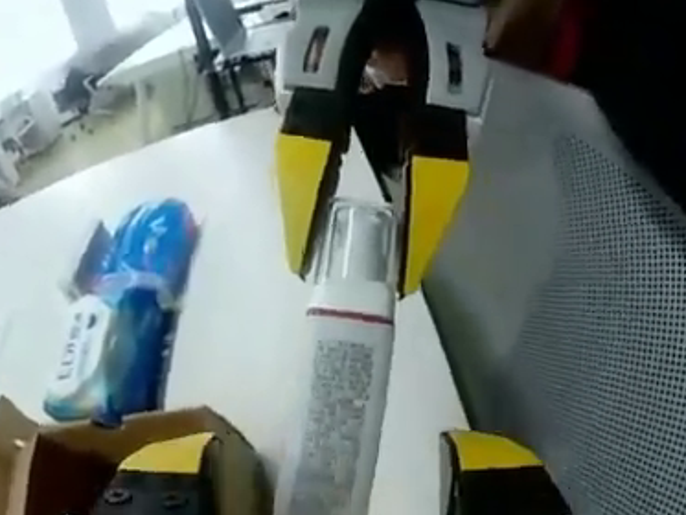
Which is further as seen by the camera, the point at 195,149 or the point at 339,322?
the point at 195,149

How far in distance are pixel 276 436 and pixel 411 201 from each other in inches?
9.06

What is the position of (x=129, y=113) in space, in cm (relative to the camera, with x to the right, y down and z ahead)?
(-230.6, -160.3, 358.6)

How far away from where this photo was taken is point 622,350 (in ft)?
0.573

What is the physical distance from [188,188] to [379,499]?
510 millimetres

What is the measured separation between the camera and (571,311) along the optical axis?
0.719ft

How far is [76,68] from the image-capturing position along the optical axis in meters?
3.456

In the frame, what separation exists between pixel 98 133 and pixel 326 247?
4380mm

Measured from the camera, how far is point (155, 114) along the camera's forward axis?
2.115 metres

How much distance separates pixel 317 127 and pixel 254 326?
0.865 feet

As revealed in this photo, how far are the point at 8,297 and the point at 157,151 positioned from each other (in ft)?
1.347

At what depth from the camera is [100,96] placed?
3605mm

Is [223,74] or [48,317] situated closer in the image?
[48,317]

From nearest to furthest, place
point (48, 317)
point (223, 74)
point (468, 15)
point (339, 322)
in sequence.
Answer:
point (339, 322) → point (468, 15) → point (48, 317) → point (223, 74)

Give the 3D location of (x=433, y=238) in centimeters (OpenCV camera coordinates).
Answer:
(3.0, -0.6, 12.5)

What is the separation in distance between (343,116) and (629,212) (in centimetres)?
17.0

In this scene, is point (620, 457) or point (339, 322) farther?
point (620, 457)

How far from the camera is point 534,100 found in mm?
240

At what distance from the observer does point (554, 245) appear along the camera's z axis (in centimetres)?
23.7

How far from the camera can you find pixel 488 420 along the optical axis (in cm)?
27.8

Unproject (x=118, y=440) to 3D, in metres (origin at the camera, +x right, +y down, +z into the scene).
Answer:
(-0.156, 0.128, 0.218)

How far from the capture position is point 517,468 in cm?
8.1

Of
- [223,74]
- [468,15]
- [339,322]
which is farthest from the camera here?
[223,74]
